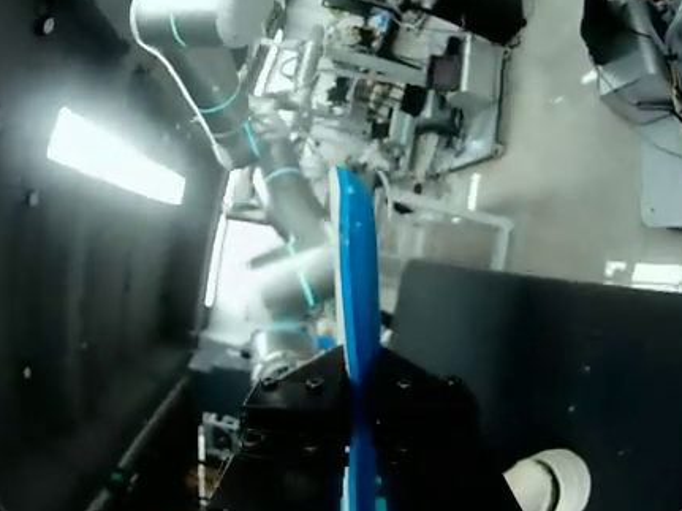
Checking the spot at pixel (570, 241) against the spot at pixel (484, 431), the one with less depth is the spot at pixel (484, 431).
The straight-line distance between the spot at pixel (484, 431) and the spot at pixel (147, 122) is 145.3 inches.
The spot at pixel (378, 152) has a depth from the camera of 135.9 inches.
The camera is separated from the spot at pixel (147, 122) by 112.7 inches.
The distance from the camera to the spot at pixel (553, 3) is 43.7 inches.
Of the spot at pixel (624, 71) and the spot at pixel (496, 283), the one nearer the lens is the spot at pixel (496, 283).
